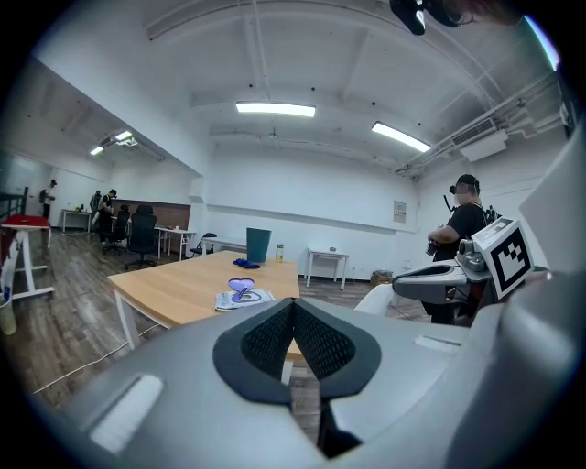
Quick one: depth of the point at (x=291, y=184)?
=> About 10 ft.
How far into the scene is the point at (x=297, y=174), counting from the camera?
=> About 10 ft.
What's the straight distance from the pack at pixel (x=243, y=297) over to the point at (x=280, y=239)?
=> About 9 ft.
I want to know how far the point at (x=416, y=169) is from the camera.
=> About 9 ft.
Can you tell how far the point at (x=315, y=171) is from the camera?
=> About 10 ft.
